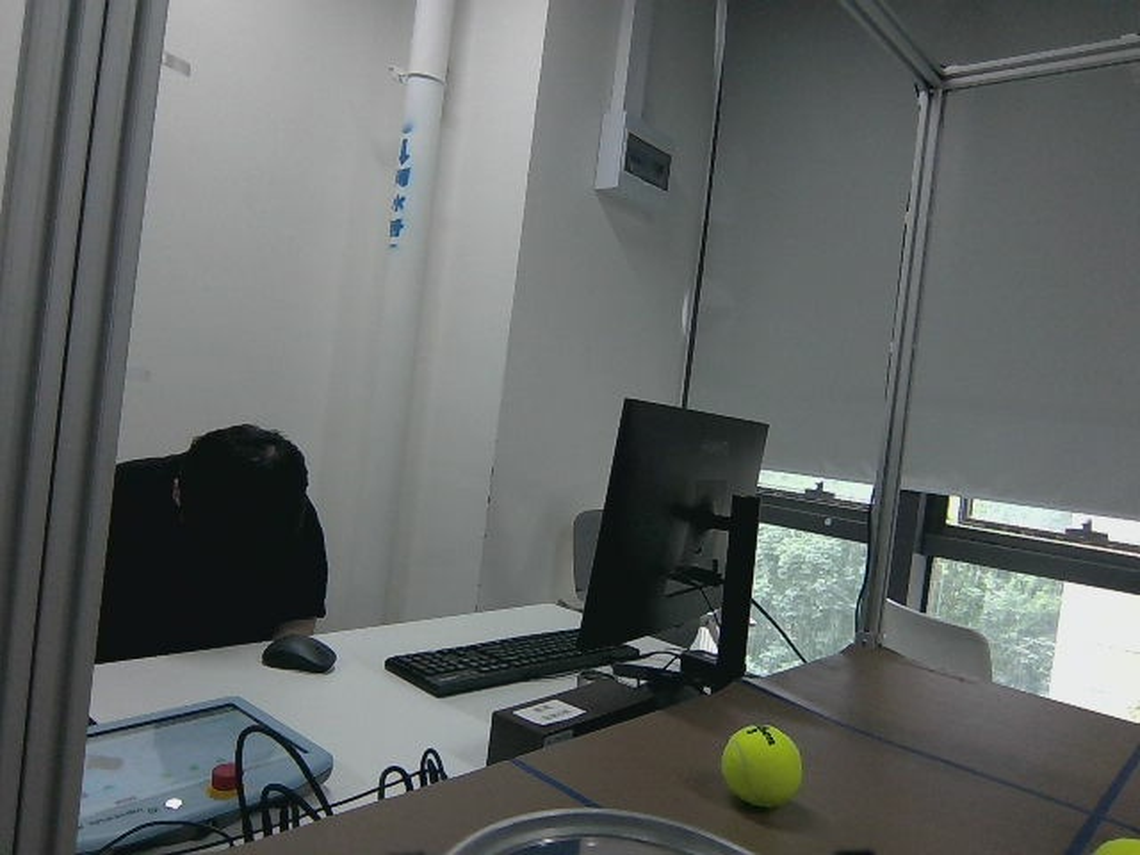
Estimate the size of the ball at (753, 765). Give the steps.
Actual size ~ 6.7 cm
Opposite edges: (722, 765), (800, 765)
Size in the image = 800 - 722 = 78 px
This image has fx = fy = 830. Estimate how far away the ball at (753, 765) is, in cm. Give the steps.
Distance = focal length * actual size / size in the image = 830 * 6.7 / 78 = 71.3 cm
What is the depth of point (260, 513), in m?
1.330
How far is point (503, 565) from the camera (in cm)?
248.5
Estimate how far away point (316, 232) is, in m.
2.585
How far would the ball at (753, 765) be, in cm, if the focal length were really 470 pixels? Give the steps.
Distance = focal length * actual size / size in the image = 470 * 6.7 / 78 = 40.4 cm
